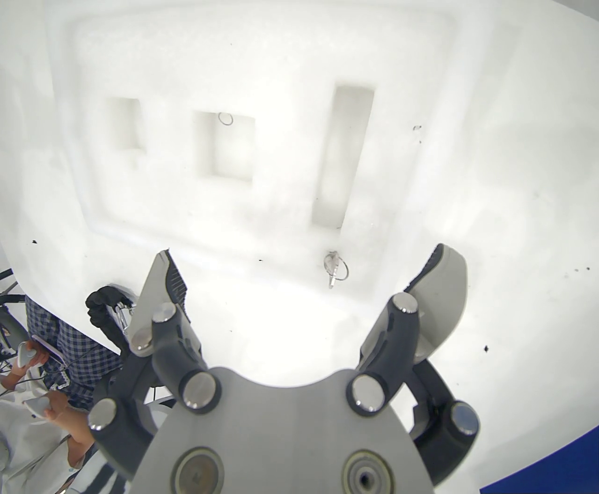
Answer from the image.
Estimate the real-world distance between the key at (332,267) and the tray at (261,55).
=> 15.2 cm
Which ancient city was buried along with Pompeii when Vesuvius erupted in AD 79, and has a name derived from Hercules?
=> Herculaneum
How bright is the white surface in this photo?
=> The white surface is very brightly lit and looks close to overexposed.
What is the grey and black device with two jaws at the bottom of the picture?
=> A robot gripper
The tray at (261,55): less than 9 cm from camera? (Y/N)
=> N
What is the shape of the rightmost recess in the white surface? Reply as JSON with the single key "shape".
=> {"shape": "rectangle"}
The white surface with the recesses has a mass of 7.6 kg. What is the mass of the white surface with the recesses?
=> The white surface with the recesses has a mass of 7.6 kg.
